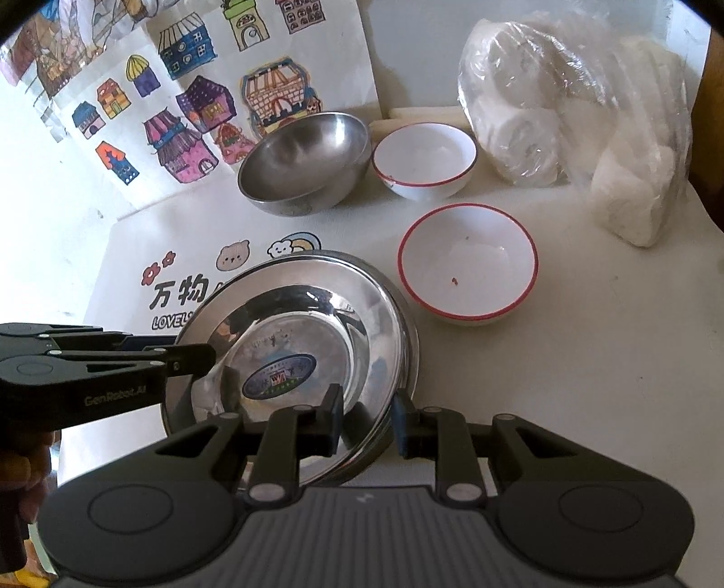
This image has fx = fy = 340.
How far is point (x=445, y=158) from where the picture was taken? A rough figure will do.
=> 27 centimetres
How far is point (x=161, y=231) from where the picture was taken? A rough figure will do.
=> 36 centimetres
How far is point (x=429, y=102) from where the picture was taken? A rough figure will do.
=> 29 centimetres
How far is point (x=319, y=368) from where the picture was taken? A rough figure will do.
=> 18 centimetres
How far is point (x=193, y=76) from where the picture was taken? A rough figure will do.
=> 24 centimetres
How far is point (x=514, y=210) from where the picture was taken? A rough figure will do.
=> 25 centimetres
